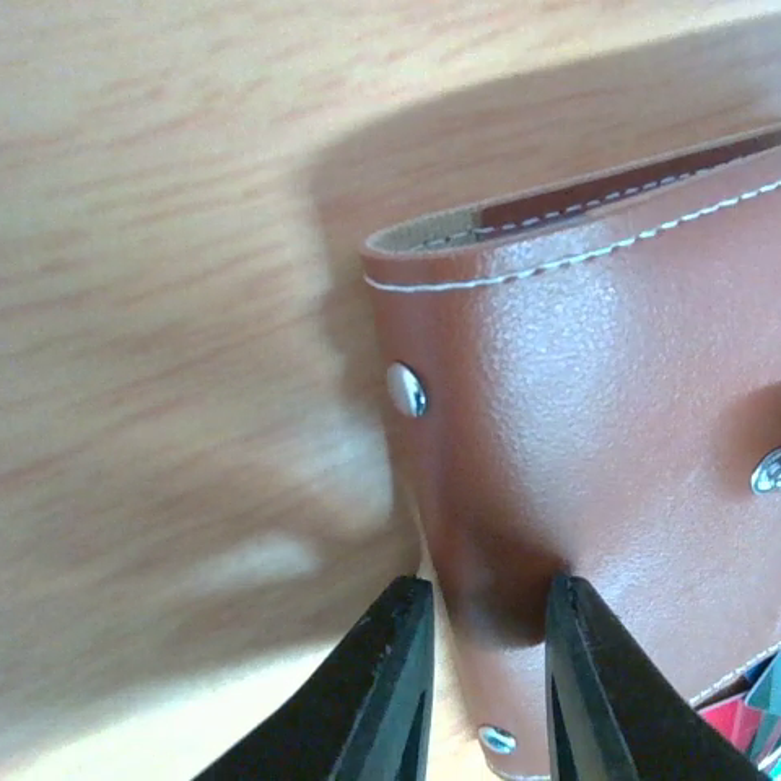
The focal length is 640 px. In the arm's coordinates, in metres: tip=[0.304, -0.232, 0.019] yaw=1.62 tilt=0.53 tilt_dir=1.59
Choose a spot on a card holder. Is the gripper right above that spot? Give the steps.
Card holder: at (641, 378)
Spot straight below the gripper: (490, 611)
Offset right in the image: about 0.016 m
Offset up in the image: about 0.038 m
Image right, in the arm's axes = (cos(yaw), sin(yaw)) = (cos(1.62), sin(1.62)) = (-0.049, 0.999)
Image up, in the arm's axes = (-sin(yaw), cos(yaw)) = (-0.999, -0.049)
Move = offset right * image right + offset up * image up = 0.016 * (-0.049, 0.999) + 0.038 * (-0.999, -0.049) = (-0.039, 0.014) m
Goal = tip + move = (0.304, -0.232) + (-0.039, 0.014) = (0.265, -0.218) m
Distance to move = sqrt((-0.039)^2 + 0.014^2) = 0.041 m
Lined up (within 0.02 m)? 0.041 >= 0.02, so no
